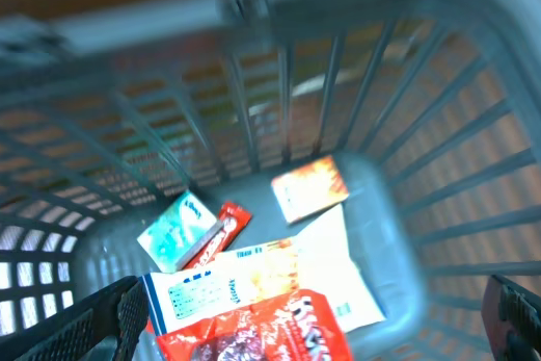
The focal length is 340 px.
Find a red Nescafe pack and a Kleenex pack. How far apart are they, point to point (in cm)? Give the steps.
Red Nescafe pack: pixel (283, 329), depth ≈ 31.1 cm
Kleenex pack: pixel (186, 226), depth ≈ 35.2 cm
Difference across the image ≈ 13.8 cm
Depth difference = 35.2 - 31.1 = 4.1 cm
Total distance = √(difference across the image² + depth difference²) = √(13.8² + 4.1²) = 14.4 cm
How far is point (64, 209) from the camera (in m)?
0.32
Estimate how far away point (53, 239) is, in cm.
32.2
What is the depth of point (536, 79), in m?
0.19
